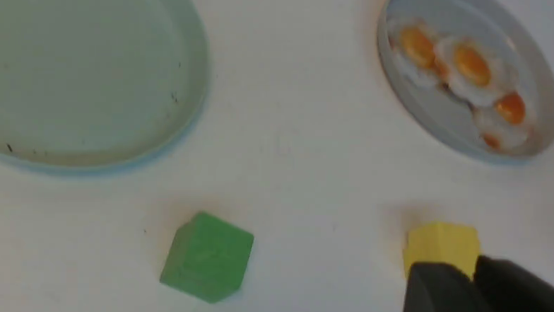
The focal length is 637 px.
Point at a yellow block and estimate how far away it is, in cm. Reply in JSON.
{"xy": [442, 243], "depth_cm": 40.1}
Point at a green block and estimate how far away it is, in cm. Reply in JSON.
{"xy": [206, 256], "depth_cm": 32.2}
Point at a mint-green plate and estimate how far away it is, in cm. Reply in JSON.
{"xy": [43, 41], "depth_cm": 37.9}
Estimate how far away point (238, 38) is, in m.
0.455
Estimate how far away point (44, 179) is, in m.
0.343
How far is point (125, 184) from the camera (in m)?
0.363
